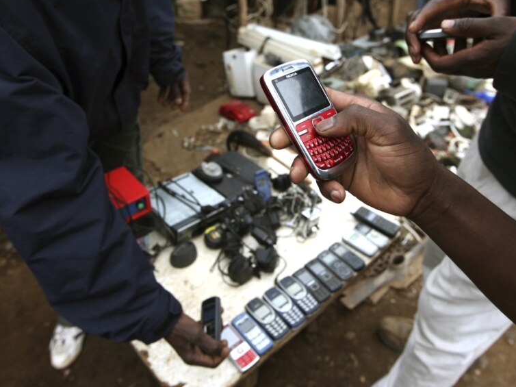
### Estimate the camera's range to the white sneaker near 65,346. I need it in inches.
The depth of the white sneaker near 65,346 is 53.9 in.

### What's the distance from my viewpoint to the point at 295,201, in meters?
The camera sees the point at 295,201 at a depth of 1.258 m.

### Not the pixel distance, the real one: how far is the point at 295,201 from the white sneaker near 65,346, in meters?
The Euclidean distance from the point at 295,201 to the white sneaker near 65,346 measures 0.826 m.

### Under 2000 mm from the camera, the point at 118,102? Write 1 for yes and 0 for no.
1

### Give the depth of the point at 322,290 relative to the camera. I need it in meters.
Relative to the camera, the point at 322,290 sits at a depth of 1.076 m.

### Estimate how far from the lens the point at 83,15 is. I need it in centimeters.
The camera sees the point at 83,15 at a depth of 83.5 cm.

